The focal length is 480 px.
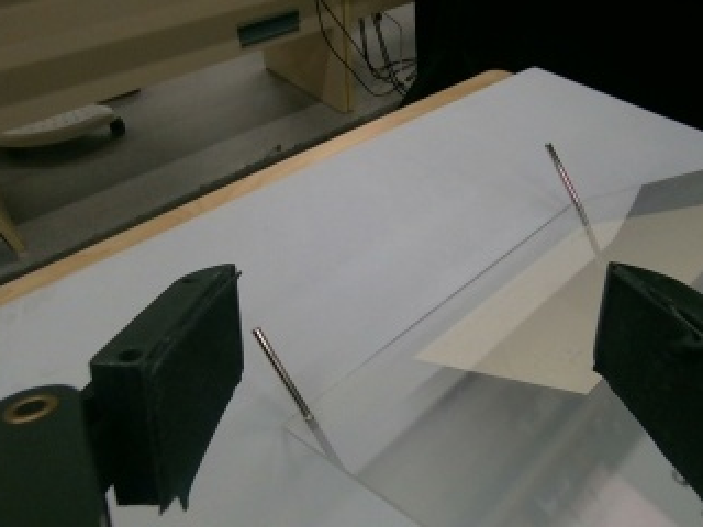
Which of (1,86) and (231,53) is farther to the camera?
(231,53)

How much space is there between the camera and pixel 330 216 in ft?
1.473

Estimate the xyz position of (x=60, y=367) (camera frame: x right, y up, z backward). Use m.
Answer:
(-0.208, -0.075, -0.347)

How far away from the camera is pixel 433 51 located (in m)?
1.479

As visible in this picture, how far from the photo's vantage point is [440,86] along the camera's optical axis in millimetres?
1531

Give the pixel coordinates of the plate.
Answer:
(561, 363)

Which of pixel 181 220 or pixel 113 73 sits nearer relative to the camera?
pixel 181 220

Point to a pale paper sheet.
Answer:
[550,321]

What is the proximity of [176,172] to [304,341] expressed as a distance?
1.380 meters

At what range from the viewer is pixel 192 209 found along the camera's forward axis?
1.627 feet

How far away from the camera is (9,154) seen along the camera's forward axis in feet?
5.543

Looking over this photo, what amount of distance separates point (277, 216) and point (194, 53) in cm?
112.0

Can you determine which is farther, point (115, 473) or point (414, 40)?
point (414, 40)

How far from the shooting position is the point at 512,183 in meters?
0.471

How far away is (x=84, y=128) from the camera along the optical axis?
1.635 meters

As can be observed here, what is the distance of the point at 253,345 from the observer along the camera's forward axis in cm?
35.1

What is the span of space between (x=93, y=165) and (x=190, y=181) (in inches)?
14.58

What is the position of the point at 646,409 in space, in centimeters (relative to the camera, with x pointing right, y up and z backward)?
(5.1, -2.5, -8.0)

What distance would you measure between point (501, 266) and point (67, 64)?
4.085 ft
